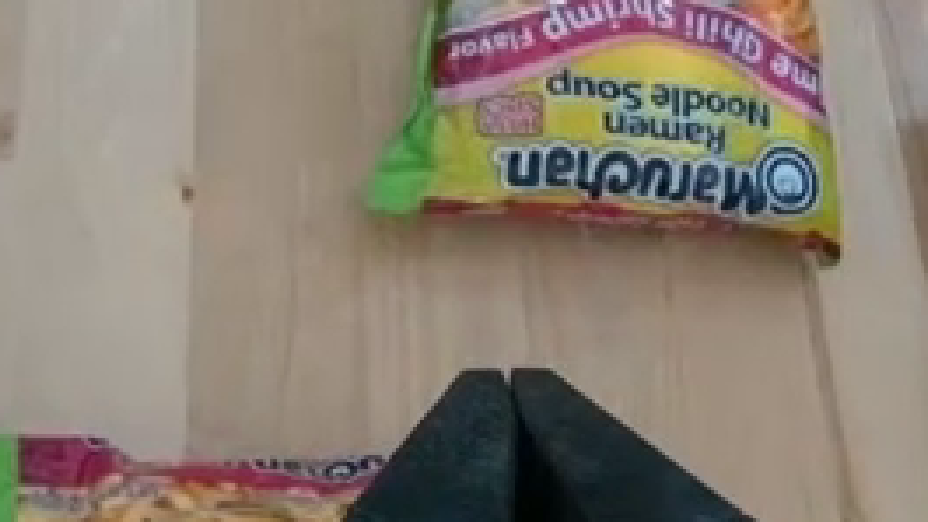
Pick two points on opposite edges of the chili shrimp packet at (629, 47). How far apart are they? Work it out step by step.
Actual size: about 12.1 cm
Edge pixels: (421, 26), (822, 67)
Apparent size = sqrt((822 - 421)^2 + (67 - 26)^2) = 403 px
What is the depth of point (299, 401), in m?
0.294
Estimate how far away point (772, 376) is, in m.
0.338
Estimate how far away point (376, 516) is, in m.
0.074
